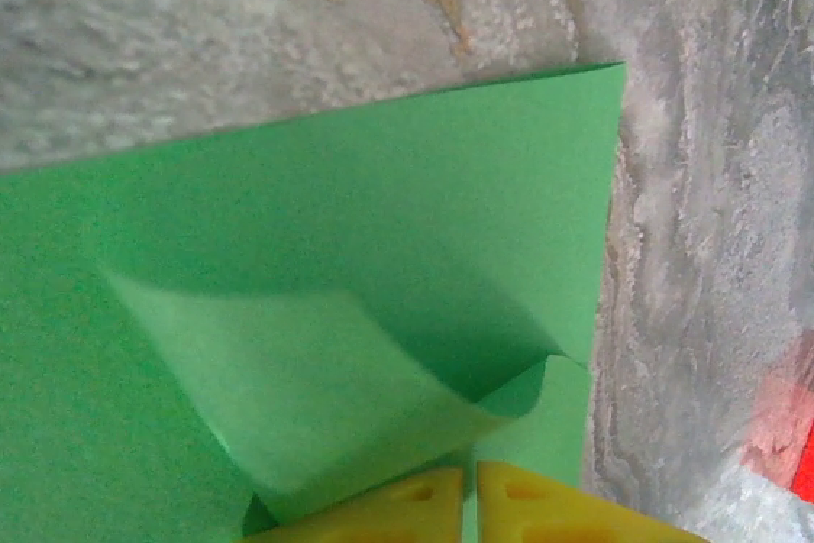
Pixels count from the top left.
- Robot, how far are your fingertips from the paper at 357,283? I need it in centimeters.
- That's about 5 centimeters.
